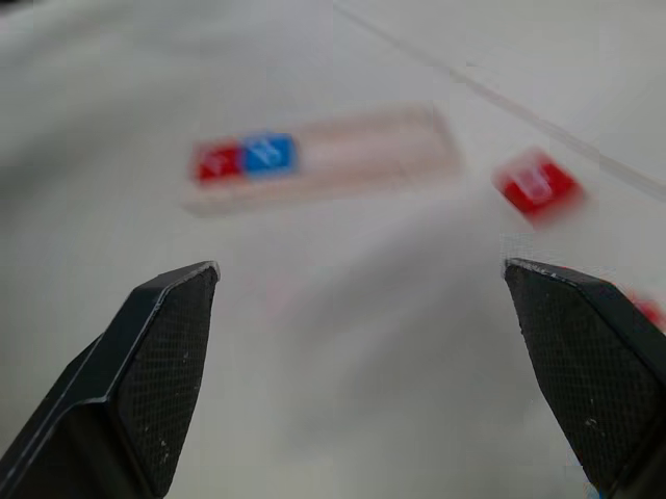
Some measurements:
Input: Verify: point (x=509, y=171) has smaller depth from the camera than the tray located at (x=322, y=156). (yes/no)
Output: Yes.
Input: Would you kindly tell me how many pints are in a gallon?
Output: There are eight pints in a gallon.
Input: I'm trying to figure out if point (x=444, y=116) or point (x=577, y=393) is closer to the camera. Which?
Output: Point (x=577, y=393).
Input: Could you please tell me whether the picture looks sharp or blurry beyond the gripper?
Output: Quite blurry and out of focus.
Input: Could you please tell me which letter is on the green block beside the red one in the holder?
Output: That block is actually blue rather than green, and it shows the letter N.
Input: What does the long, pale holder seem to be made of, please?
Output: Possibly light-coloured wood.
